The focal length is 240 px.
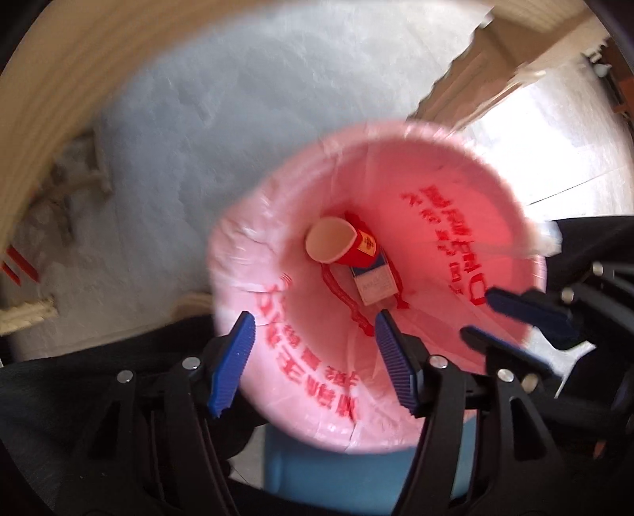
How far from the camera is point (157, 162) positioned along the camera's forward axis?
1.302 feet

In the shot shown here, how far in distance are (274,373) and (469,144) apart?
0.224 meters

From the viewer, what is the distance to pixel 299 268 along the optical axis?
303mm

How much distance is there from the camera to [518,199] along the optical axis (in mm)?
134

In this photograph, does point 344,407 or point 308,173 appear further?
point 344,407

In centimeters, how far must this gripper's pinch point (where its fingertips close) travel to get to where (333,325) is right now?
20.4

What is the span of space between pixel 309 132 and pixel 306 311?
30.3 centimetres

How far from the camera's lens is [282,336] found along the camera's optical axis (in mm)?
220

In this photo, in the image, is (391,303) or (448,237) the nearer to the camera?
(448,237)

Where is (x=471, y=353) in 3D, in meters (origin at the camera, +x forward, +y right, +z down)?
(0.194, 0.154, 0.098)

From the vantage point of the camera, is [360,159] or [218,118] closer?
[360,159]

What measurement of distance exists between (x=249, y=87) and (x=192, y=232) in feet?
1.001

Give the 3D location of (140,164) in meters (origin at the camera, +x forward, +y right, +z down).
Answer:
(0.396, -0.379, -0.196)

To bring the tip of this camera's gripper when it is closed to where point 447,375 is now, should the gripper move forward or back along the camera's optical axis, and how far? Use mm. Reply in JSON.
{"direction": "back", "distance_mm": 64}

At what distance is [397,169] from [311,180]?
0.076 m

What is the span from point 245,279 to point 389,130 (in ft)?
0.430

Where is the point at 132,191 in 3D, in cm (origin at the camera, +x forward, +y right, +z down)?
(40.2, -39.8, -13.7)

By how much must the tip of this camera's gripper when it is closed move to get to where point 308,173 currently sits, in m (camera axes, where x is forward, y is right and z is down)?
(0.012, -0.005, -0.084)

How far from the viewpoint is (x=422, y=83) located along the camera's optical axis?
383mm

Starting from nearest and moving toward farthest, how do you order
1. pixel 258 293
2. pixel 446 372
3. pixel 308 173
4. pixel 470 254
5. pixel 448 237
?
pixel 446 372, pixel 308 173, pixel 258 293, pixel 470 254, pixel 448 237

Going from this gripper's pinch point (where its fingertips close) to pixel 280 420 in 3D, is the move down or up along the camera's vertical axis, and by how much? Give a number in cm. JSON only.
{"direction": "down", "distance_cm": 8.5}

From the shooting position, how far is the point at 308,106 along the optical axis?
0.389 m

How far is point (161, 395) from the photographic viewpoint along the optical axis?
0.061 meters

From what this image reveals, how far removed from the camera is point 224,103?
1.271ft

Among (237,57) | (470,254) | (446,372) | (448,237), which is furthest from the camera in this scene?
(237,57)

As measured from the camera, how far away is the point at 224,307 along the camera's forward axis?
141 mm

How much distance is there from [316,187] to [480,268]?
0.186 m
